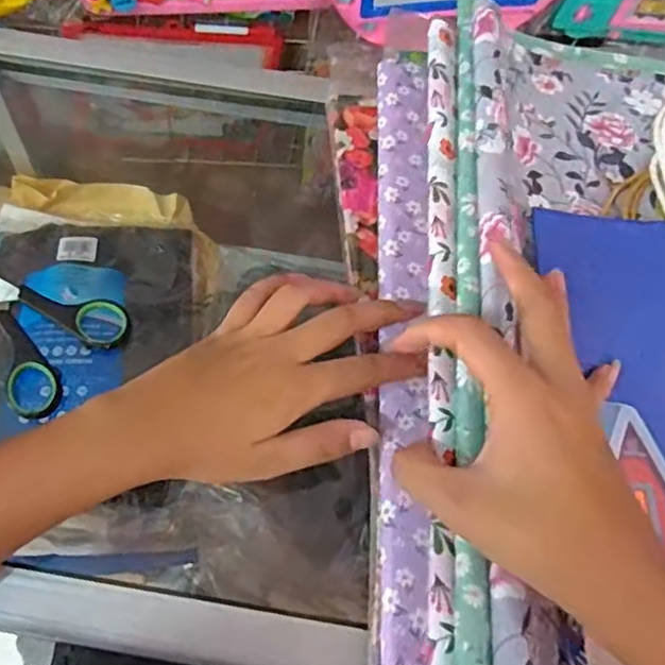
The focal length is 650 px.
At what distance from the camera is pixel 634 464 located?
35.9cm

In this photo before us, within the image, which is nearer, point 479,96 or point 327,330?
point 327,330

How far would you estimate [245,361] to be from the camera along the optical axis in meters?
0.330

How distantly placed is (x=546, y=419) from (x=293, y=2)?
2.056 ft

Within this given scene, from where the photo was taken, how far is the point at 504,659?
0.943 ft

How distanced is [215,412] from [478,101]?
239 millimetres

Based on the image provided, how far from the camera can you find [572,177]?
0.429m

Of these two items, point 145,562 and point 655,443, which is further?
point 145,562

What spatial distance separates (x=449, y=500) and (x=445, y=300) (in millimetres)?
107

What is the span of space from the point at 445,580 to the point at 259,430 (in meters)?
0.104

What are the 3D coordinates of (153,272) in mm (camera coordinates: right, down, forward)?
(-163, -55, 572)

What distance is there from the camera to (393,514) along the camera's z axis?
1.114ft

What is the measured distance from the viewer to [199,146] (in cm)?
95.9

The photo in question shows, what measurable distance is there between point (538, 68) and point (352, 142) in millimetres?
138

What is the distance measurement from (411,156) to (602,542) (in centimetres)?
24.0

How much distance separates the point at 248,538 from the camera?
0.453m

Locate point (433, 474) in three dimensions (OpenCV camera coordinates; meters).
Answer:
(0.042, 0.059, 0.297)

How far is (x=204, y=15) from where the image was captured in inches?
29.61

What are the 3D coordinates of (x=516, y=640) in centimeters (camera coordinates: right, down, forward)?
(7.1, 12.1, 28.9)

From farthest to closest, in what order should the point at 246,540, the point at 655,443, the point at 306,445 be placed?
1. the point at 246,540
2. the point at 655,443
3. the point at 306,445

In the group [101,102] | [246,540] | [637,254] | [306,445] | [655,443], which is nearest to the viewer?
[306,445]

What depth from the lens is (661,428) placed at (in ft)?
1.210

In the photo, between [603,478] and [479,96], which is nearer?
[603,478]
